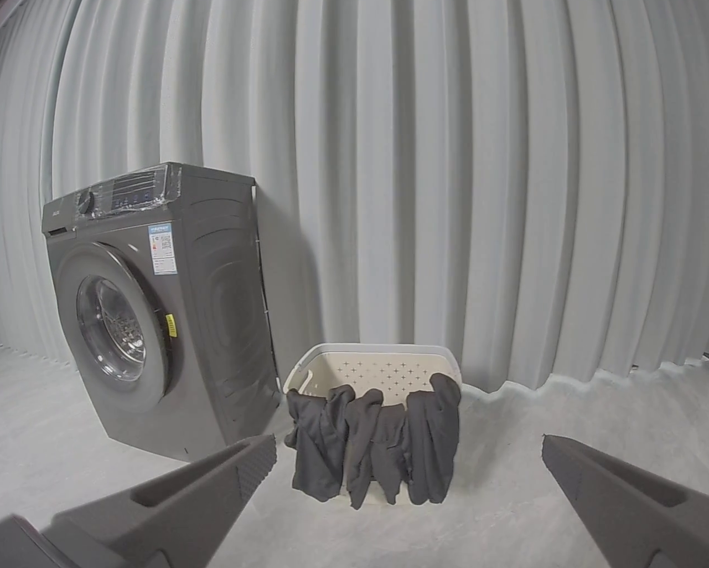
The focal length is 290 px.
Question: how far past point (246, 535) is point (297, 305), depth-wise
In metres, please. Just the number.
Answer: 0.531

Question: Which is farther out, point (286, 517) or point (592, 261)?
Answer: point (592, 261)

Question: How far is point (456, 191) from me, looking through this camera? In metres, please. Just the number.
Answer: 0.855

Question: camera to point (376, 482) distance pls
In metres, please. Just the number.
Answer: 0.556

Question: What's the z-distance of point (313, 165) from the camera? In metres, please. Just the number.
Answer: 0.917

Question: I'm wondering how far point (297, 305) is from point (592, 261). In metres, please. Just the number.
Answer: 1.129

Question: What is the Euclidean distance between point (456, 191) and point (246, 535)? In metres, please. Just the number.
Answer: 1.128

